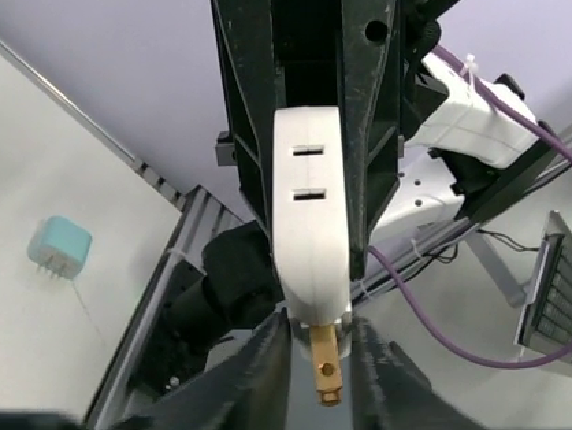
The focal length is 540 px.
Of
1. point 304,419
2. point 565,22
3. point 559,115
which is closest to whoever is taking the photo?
point 304,419

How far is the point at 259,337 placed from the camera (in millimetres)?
131

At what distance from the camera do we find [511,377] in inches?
42.56

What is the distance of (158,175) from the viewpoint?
2.615ft

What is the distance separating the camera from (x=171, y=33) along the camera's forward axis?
72.0 cm

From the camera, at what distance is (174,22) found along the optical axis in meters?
0.714

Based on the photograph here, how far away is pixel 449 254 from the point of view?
0.818 metres

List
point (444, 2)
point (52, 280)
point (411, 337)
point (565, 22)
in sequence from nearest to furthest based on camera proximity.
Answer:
point (444, 2)
point (52, 280)
point (565, 22)
point (411, 337)

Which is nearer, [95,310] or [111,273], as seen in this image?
[95,310]

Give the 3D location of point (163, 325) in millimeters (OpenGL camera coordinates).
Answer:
(-123, -112, -551)

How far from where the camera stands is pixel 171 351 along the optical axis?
0.535 m

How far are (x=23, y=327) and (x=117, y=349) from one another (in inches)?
3.52

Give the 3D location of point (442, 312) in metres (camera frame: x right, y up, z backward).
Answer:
(0.302, -0.188, -0.999)

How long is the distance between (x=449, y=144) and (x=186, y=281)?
1.143ft

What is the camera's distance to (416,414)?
0.077 meters

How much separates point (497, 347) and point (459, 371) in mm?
104

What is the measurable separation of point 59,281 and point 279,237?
430mm

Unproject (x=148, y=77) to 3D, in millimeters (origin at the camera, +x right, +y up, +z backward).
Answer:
(-180, 180, -748)

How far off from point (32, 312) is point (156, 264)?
0.601 ft

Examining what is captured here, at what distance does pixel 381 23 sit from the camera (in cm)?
18.0

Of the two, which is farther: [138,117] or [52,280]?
[138,117]

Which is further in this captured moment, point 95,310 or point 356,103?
point 95,310

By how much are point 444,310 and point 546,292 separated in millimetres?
398
